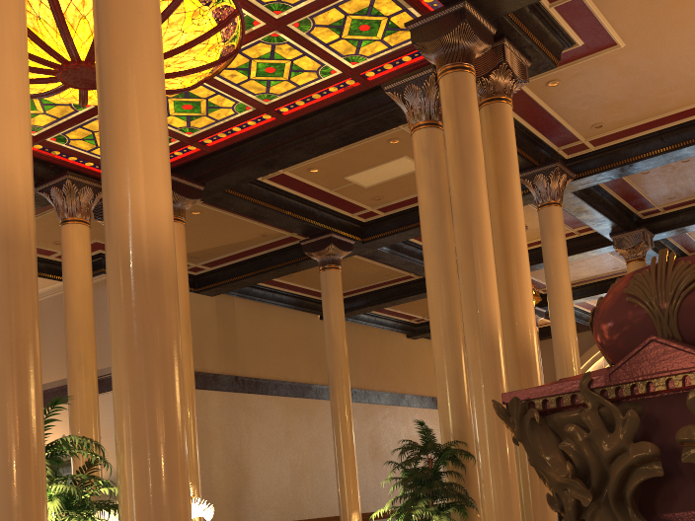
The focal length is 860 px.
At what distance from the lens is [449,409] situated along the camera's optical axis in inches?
341

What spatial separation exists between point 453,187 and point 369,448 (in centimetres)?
1347

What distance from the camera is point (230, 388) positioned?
56.7ft

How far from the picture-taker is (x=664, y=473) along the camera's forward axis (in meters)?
1.07

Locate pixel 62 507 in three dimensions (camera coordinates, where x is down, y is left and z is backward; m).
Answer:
(1.38, 1.57, -4.82)

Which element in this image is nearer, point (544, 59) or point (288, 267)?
point (544, 59)

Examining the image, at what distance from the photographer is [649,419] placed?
3.52 feet

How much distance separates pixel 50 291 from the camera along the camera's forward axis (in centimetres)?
1748

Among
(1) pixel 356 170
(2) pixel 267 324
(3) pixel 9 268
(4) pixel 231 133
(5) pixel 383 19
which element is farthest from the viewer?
(2) pixel 267 324

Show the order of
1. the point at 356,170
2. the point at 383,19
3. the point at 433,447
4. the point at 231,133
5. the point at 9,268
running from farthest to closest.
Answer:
the point at 356,170 > the point at 231,133 > the point at 383,19 > the point at 433,447 > the point at 9,268

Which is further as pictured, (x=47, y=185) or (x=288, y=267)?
(x=288, y=267)

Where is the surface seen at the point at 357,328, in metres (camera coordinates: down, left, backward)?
(1.68, -0.27, -21.43)

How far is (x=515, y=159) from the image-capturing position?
29.4ft

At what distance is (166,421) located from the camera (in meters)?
4.36

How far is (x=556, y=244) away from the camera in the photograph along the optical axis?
12.1m

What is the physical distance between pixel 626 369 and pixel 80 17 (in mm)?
7723

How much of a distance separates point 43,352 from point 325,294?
6.37m

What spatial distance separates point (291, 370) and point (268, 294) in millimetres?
1819

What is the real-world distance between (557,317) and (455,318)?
337 centimetres

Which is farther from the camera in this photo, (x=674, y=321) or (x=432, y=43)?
(x=432, y=43)

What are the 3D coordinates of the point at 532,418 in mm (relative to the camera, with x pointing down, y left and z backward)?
(211, -250, -1123)

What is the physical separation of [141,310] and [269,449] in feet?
45.1

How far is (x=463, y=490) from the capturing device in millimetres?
7791
